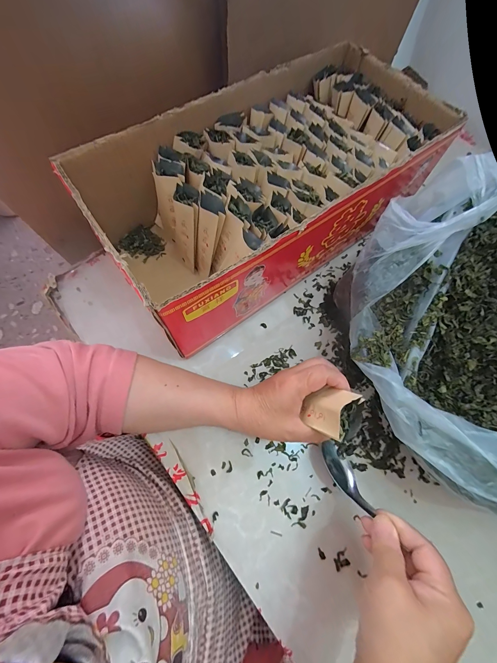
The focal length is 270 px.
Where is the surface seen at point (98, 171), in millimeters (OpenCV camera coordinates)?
(-197, -209, 353)

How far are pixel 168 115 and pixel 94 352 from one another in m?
0.29

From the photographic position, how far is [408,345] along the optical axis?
0.915 feet

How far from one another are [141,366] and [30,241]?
1.33m

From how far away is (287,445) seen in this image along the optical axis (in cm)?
32.4

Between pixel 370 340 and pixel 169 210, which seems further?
pixel 169 210

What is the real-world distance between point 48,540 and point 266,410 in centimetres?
19.4

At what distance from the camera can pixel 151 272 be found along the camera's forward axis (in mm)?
397

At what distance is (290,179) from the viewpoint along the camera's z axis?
1.105 ft

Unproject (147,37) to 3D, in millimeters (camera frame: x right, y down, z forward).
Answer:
(-104, -305, 279)

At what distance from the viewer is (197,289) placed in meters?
0.23

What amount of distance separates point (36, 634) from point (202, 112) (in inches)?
19.38

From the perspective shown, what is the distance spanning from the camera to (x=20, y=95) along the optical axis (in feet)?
1.09

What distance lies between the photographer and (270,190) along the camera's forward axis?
0.32 meters

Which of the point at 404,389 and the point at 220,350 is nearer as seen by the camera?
the point at 404,389

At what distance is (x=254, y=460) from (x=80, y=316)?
0.996 ft

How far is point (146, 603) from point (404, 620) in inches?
7.72

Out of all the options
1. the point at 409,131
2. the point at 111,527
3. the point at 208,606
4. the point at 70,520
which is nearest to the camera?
the point at 70,520

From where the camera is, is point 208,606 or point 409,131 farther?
point 409,131

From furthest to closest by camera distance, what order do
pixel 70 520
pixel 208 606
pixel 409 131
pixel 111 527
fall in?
1. pixel 409 131
2. pixel 208 606
3. pixel 111 527
4. pixel 70 520

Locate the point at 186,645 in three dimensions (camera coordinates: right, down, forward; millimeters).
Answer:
(-56, 284, 244)

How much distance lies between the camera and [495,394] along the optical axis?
0.28m

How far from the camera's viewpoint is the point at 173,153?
336mm
